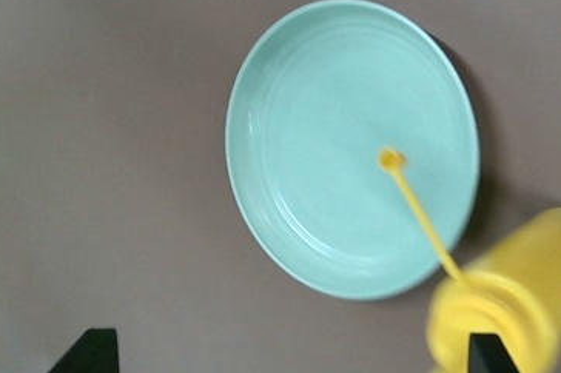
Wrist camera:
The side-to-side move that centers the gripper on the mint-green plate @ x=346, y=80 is 0.7 inches to the right.
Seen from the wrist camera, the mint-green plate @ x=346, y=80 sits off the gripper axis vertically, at 2.5 inches up.
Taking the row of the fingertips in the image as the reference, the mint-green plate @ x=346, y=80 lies above it.
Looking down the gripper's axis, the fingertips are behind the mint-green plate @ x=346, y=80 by 10.0 inches.
